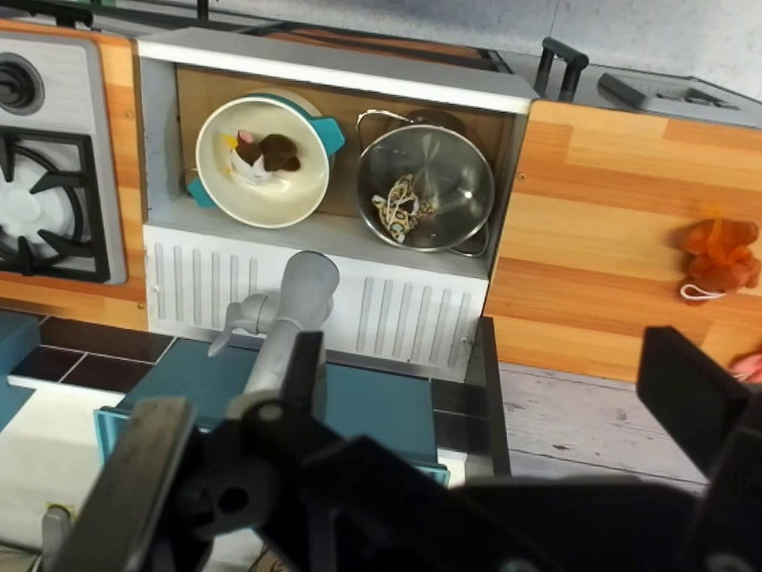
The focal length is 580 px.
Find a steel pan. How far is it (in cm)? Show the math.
Pixel: (454, 167)
Edges: (357, 180), (493, 196)
Size in pixels = √((493 - 357)² + (196 - 180)²) = 137 px
True size ≈ 12.5 cm
Distance = focal length × true size / size in pixels = 580 × 12.5 / 137 = 52.9 cm
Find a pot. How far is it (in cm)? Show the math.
Pixel: (264, 206)
Edges: (197, 138), (328, 182)
Size in pixels = √((328 - 197)² + (182 - 138)²) = 138 px
True size ≈ 12.2 cm
Distance = focal length × true size / size in pixels = 580 × 12.2 / 138 = 51.3 cm
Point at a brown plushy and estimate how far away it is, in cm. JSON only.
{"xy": [279, 152], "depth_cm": 53.4}
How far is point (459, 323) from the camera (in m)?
0.53
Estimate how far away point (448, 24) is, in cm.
96.8
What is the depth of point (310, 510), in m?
0.09
